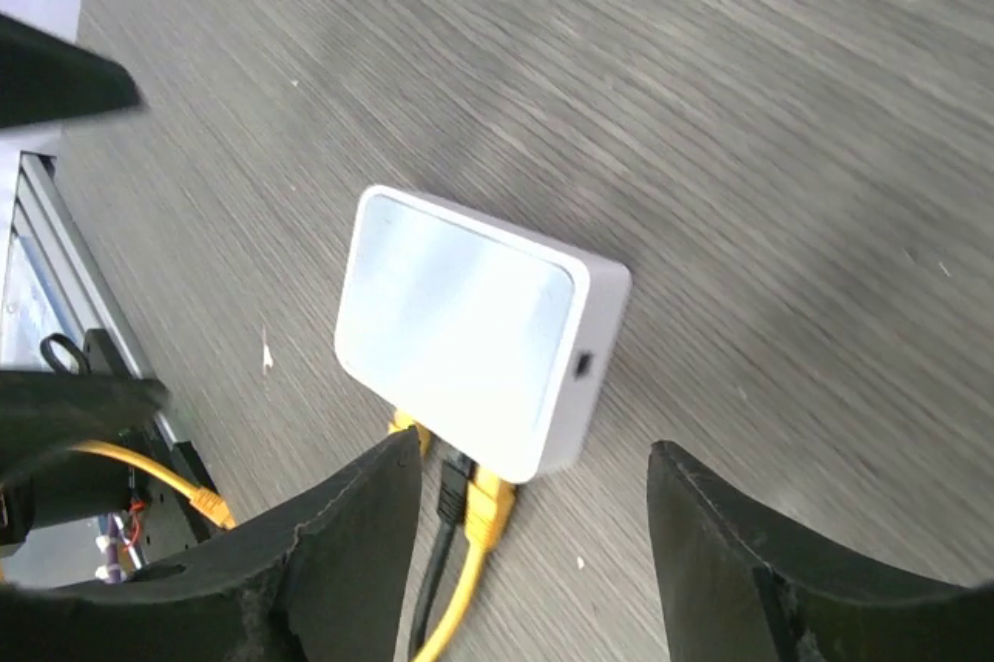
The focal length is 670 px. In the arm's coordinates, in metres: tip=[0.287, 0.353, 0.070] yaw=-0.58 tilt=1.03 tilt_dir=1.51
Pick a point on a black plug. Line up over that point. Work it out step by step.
Black plug: at (453, 486)
Spot straight below the gripper: (652, 425)
Offset right in the picture: about -0.070 m
Offset up in the picture: about -0.025 m
Picture right, in the arm's axes = (cos(yaw), sin(yaw)) = (cos(-0.58), sin(-0.58)) = (0.836, -0.548)
Picture up, in the arm's axes = (-sin(yaw), cos(yaw)) = (0.548, 0.836)
Move = offset right * picture right + offset up * picture up = -0.070 * (0.836, -0.548) + (-0.025) * (0.548, 0.836) = (-0.072, 0.017) m
Goal = tip + move = (0.287, 0.353) + (-0.072, 0.017) = (0.215, 0.370) m
Distance to move = sqrt((-0.072)^2 + 0.017^2) = 0.074 m
Lined up before moving (within 0.02 m)? 0.074 >= 0.02, so no
